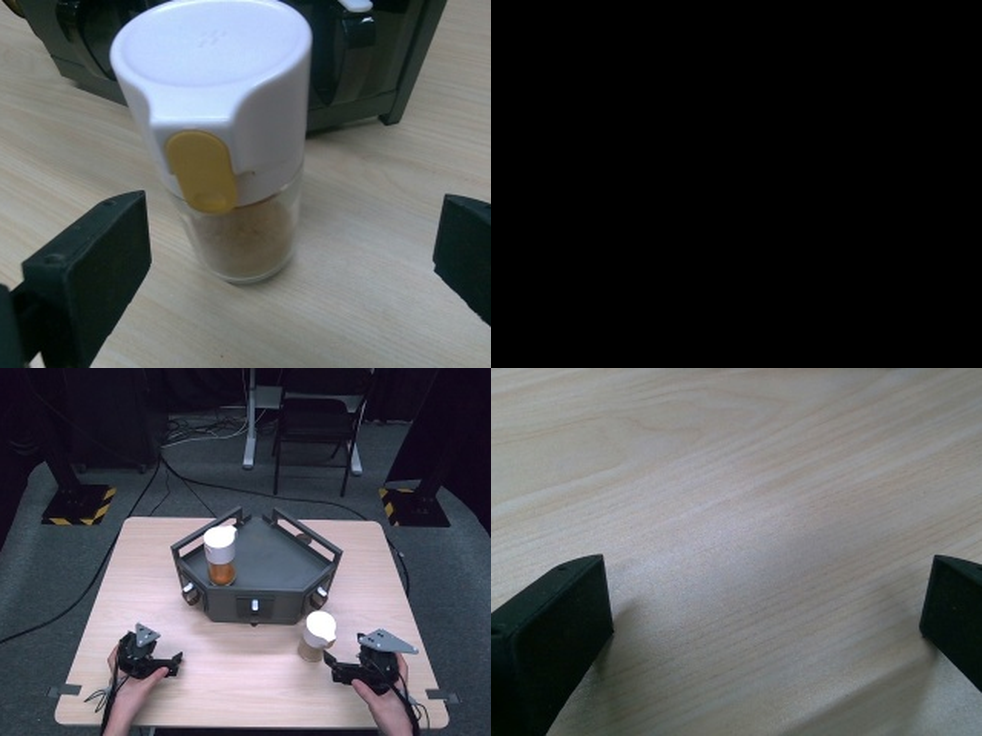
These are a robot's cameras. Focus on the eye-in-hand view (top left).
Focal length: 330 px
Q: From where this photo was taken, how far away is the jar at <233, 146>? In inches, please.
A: 3.4 inches from the camera.
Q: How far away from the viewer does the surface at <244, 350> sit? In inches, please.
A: 6.6 inches or so.
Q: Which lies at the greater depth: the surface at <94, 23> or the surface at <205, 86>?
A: Probably the surface at <94, 23>.
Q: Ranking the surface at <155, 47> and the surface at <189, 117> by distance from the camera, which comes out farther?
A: The surface at <155, 47>, I'd say.
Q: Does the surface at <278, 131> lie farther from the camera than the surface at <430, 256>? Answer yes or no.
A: No.
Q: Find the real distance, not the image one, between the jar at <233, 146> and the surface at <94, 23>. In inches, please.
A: Roughly 6.7 inches in a straight line.
